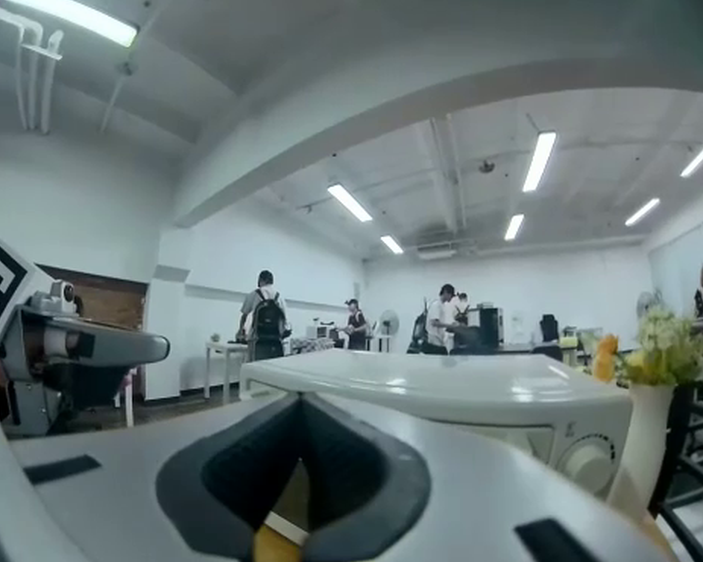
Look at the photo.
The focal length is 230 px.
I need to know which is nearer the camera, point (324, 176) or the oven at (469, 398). the oven at (469, 398)
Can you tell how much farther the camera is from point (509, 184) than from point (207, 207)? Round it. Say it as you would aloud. one hundred ninety centimetres
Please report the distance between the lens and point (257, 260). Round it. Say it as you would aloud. three hundred thirty-eight centimetres
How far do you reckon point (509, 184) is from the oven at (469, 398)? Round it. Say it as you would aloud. four hundred ninety centimetres
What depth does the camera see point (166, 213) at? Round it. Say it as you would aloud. two hundred thirteen centimetres
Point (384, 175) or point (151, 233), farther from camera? point (384, 175)
